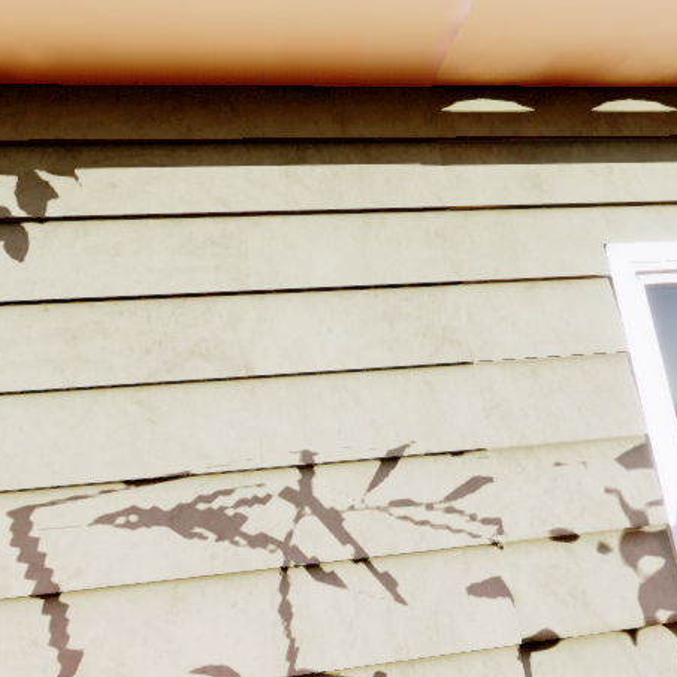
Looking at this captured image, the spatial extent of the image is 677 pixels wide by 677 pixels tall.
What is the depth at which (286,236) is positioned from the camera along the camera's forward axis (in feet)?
4.73

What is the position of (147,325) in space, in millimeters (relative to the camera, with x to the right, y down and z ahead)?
(-544, -39, 1309)

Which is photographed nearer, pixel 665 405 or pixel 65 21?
pixel 65 21

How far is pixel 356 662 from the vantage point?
1225mm

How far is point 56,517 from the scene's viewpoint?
1.17 m

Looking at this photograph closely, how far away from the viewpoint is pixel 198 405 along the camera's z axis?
1.29 metres

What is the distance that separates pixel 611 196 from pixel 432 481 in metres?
1.13

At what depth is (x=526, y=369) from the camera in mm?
1495

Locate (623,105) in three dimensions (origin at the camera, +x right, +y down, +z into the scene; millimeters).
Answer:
(1003, -830, 1772)

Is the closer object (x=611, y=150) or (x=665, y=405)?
(x=665, y=405)

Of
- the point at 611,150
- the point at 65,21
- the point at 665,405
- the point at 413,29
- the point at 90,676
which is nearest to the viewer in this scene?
the point at 90,676

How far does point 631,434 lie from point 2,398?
70.2 inches

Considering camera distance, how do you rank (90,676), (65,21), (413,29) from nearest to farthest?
(90,676), (65,21), (413,29)

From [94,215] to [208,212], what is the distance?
328mm

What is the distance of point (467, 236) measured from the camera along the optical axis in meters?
1.55

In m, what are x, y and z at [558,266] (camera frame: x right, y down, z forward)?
(0.69, -0.23, 1.58)

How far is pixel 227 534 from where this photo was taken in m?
1.23

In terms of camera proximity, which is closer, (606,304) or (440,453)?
(440,453)

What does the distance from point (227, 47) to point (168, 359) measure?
3.05 ft

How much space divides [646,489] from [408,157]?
4.03ft

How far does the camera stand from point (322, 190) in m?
1.49

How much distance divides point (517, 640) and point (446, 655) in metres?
0.19

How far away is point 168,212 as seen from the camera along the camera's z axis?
1.38 metres
